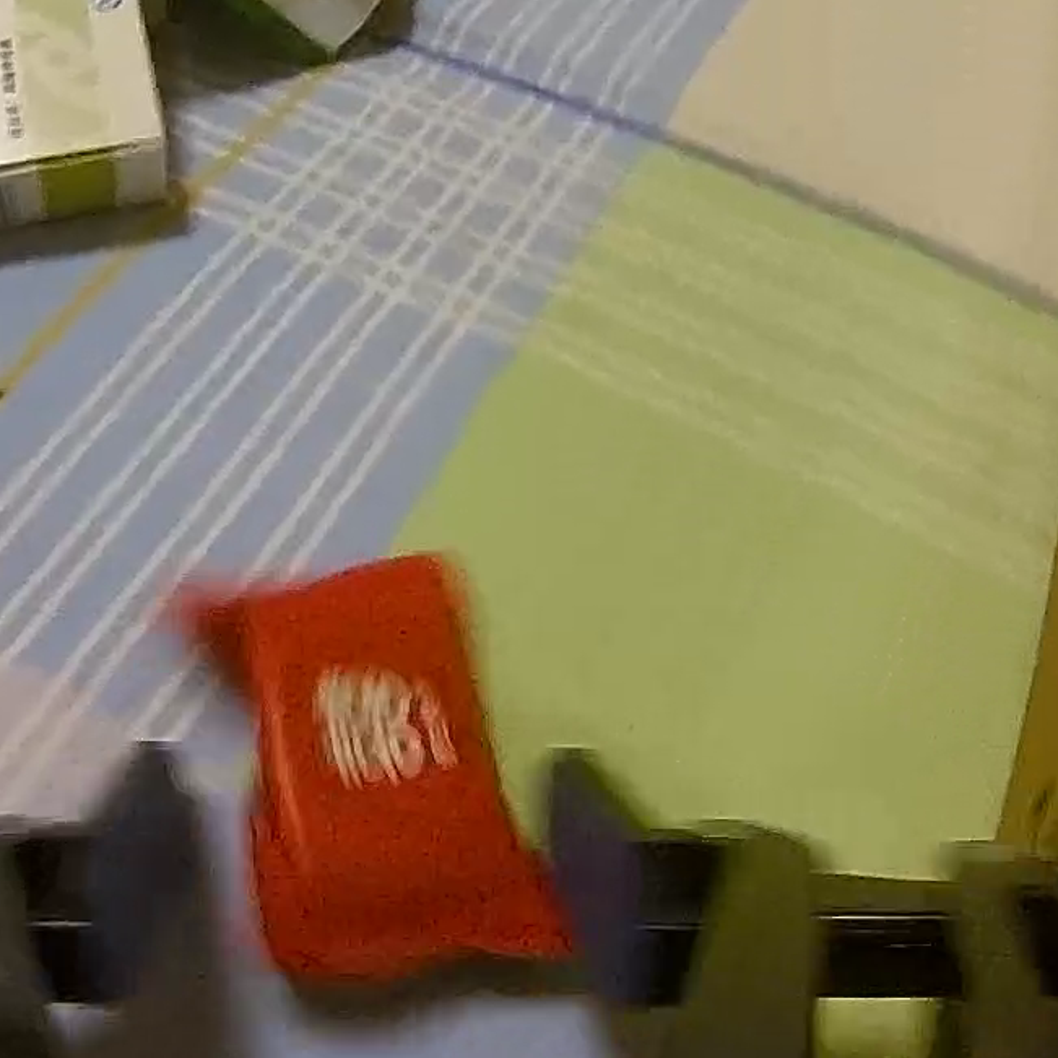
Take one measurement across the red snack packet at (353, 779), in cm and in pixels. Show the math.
Real size ≈ 2.9 cm
Opposite edges: (253, 804), (490, 747)
Size in pixels = √((490 - 253)² + (804 - 747)²) = 244 px
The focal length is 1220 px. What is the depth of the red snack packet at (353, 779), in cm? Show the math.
Distance from the camera = focal length × real size / size in pixels = 1220 × 2.9 / 244 = 14.5 cm
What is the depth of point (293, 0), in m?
0.256
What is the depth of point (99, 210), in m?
0.240
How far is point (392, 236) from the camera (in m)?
0.238
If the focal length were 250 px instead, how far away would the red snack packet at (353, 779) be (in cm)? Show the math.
Distance from the camera = focal length × real size / size in pixels = 250 × 2.9 / 244 = 3.0 cm
